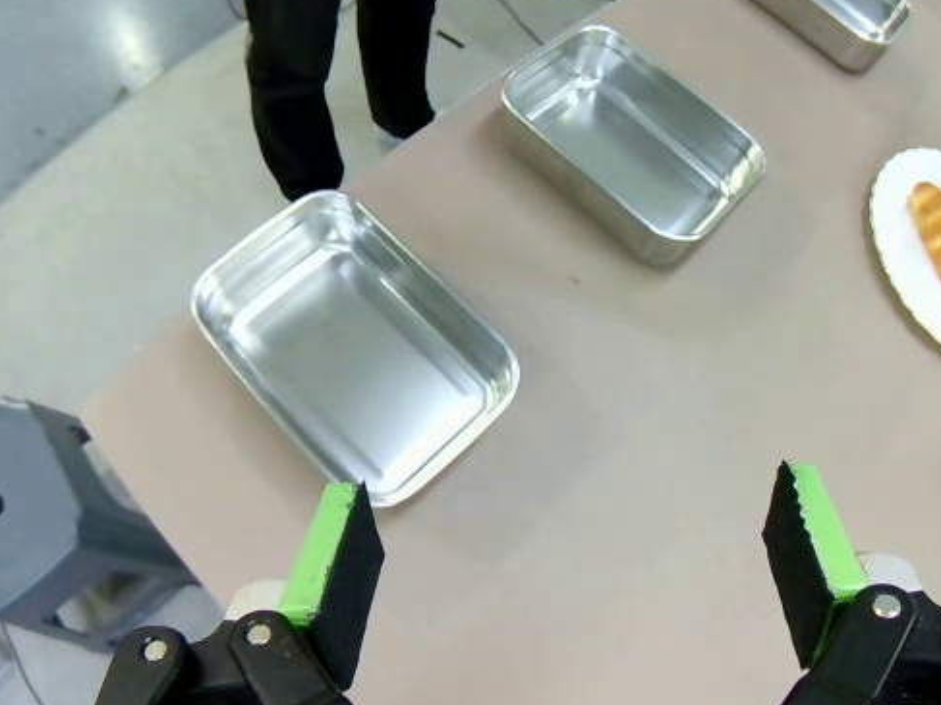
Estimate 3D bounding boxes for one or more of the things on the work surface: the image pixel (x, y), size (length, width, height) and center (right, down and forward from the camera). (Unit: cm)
rectangular metal tray: [364, 356]; [18.4, 12.7, 5.1]; [-7.3, -0.2, 43.1] cm
rectangular metal tray: [644, 155]; [18.5, 13.7, 5.3]; [11.3, -15.5, 49.9] cm

